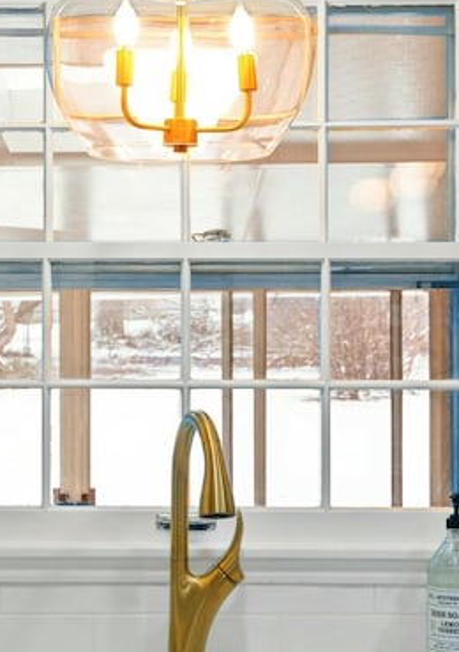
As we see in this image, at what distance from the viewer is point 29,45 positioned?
8.43 feet

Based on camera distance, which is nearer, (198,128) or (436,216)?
(198,128)

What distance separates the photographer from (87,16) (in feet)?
7.28

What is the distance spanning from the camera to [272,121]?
230cm

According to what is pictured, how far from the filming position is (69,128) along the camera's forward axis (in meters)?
2.46

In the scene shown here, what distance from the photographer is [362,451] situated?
258 centimetres

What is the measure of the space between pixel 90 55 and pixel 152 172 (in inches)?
13.9

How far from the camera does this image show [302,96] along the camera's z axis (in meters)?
2.29

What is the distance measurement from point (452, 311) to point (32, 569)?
88cm

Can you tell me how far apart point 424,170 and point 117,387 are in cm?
68

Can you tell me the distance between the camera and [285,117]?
2.30m

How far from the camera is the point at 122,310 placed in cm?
257

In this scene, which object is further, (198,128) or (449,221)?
(449,221)

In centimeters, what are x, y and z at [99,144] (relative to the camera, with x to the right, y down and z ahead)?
(-21, -30, 234)

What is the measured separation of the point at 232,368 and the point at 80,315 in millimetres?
292

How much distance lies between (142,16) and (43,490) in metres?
0.87

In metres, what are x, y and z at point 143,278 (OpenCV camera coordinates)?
(-0.16, -0.09, 2.58)

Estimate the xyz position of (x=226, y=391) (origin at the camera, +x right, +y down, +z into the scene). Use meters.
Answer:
(-0.01, 0.12, 2.58)

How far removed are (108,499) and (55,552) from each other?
0.14m

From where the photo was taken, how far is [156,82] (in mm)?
2220
